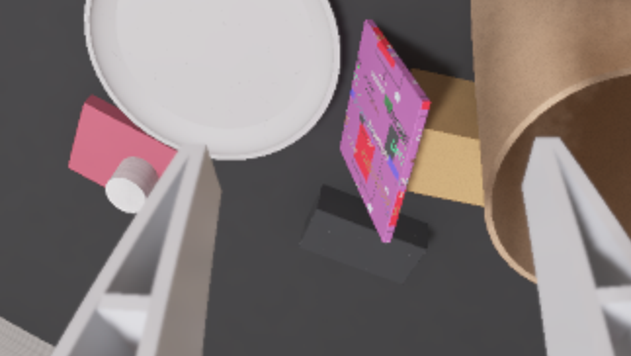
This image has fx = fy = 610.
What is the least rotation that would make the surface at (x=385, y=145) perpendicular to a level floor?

24°.

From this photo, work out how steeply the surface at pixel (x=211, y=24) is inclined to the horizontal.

0°.

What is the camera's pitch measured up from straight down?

39°.

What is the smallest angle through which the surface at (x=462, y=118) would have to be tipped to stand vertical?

0°.

